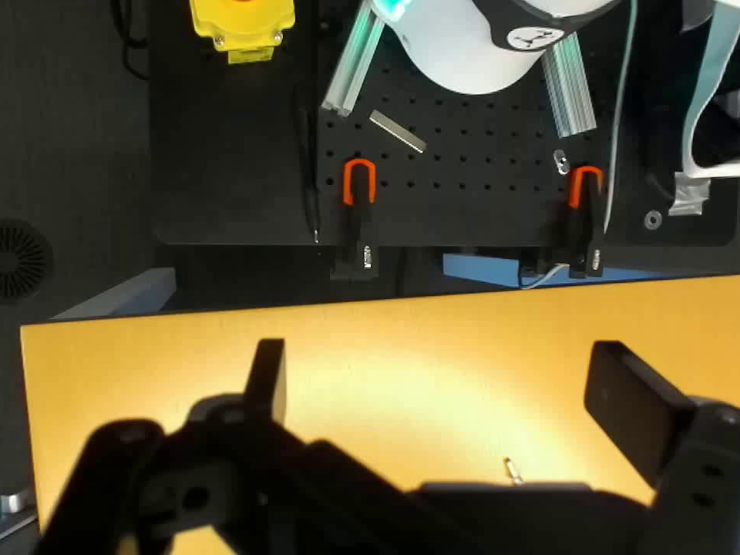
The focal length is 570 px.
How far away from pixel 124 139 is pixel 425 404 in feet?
4.207

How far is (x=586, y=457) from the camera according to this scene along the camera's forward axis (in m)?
0.708

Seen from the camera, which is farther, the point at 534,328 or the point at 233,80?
the point at 534,328

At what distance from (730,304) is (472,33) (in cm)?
49.6

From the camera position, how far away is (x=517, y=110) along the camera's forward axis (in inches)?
25.38

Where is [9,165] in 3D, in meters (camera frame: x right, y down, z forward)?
(-0.983, -0.306, 1.484)

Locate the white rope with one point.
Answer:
(512, 469)

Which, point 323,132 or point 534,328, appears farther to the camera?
point 534,328

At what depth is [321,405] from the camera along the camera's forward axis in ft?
2.047

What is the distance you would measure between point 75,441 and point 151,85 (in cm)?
37.4

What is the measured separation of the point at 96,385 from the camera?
568 millimetres

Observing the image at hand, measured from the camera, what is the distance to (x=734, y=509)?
86mm

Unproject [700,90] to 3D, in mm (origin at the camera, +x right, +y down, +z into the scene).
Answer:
(326, -185, 585)

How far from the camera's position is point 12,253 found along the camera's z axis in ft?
4.912

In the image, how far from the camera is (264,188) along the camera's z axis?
0.593m

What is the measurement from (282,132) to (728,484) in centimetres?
55.4

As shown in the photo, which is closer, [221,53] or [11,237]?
[221,53]

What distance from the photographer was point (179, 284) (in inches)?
62.50
